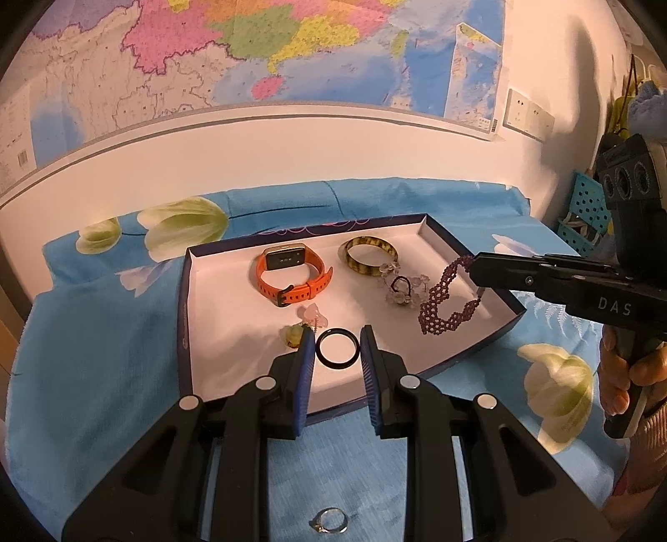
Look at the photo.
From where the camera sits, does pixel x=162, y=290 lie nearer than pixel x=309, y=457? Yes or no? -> no
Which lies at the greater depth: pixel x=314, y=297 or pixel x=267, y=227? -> pixel x=267, y=227
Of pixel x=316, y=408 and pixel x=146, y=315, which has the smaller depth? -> pixel x=316, y=408
